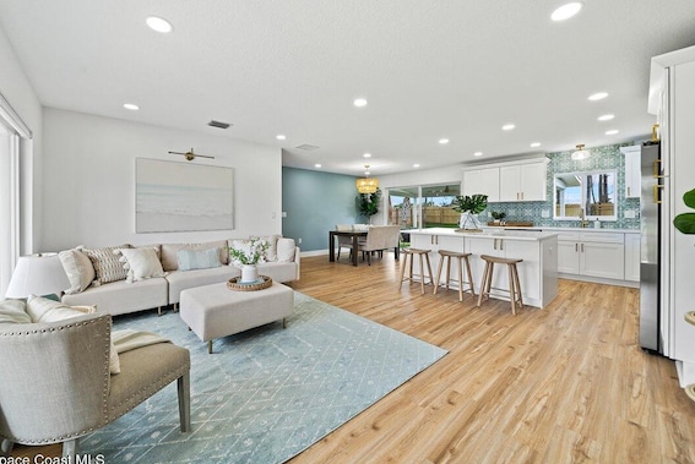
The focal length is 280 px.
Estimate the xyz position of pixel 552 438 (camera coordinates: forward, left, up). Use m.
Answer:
(1.64, -1.10, -1.13)

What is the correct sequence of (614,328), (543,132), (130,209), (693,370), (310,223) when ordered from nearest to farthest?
(693,370), (614,328), (130,209), (543,132), (310,223)

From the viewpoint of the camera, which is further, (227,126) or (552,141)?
(552,141)

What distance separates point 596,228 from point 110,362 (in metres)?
7.10

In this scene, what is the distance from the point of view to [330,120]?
385 cm

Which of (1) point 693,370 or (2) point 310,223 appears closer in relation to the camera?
(1) point 693,370

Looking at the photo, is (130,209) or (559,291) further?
(559,291)

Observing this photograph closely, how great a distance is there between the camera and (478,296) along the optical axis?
4.01 meters

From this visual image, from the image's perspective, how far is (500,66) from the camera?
2.48m

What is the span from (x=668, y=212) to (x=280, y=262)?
14.0ft

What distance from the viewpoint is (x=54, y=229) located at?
328cm

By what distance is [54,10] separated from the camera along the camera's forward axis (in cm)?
161

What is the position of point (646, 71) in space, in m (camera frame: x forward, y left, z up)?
(2.63, -2.67, 1.46)

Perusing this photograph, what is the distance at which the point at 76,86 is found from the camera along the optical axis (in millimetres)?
2656

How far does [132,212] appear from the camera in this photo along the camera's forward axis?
12.6 feet

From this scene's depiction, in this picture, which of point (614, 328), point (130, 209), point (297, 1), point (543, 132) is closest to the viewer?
point (297, 1)

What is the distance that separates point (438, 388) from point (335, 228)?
676 cm

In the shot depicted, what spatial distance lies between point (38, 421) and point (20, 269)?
4.29 ft

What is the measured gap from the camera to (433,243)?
4.73m

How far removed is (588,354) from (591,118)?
122 inches

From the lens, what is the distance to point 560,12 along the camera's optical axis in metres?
1.82

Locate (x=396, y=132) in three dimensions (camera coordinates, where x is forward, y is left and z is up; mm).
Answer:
(4495, -762, 1619)

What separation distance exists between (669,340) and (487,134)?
3.35m
